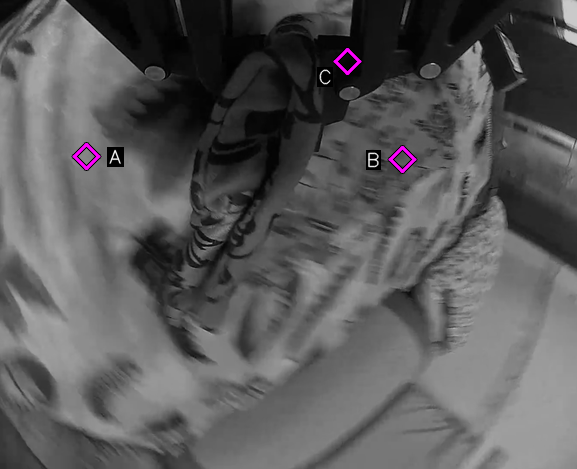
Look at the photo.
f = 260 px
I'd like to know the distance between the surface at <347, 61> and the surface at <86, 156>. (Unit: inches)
6.9

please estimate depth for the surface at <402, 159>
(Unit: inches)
12.7

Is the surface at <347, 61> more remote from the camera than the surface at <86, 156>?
no

